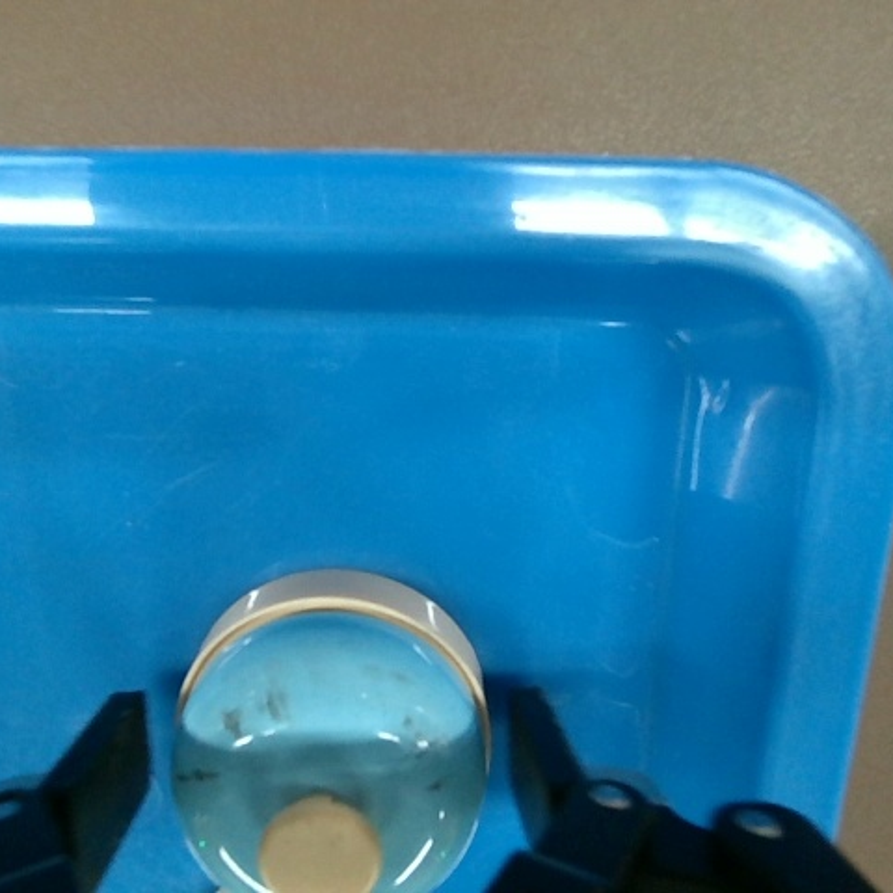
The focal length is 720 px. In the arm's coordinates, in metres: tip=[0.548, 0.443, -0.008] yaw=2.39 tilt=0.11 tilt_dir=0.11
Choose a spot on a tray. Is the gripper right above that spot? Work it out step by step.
Tray: pixel (95, 391)
Where the gripper would land: (327, 711)
Offset right in the image ~ -0.042 m
Offset up in the image ~ 0.076 m
Image right, in the arm's axes = (cos(yaw), sin(yaw)) = (cos(2.39), sin(2.39)) = (-0.731, 0.683)
Image up, in the arm's axes = (-sin(yaw), cos(yaw)) = (-0.683, -0.731)
Move = offset right * image right + offset up * image up = -0.042 * (-0.731, 0.683) + 0.076 * (-0.683, -0.731) = (-0.021, -0.084) m
Goal = tip + move = (0.548, 0.443) + (-0.021, -0.084) = (0.527, 0.359) m
Length of the move = sqrt((-0.021)**2 + (-0.084)**2) = 0.087 m
Lined up (within 0.02 m)? 0.087 >= 0.02, so no
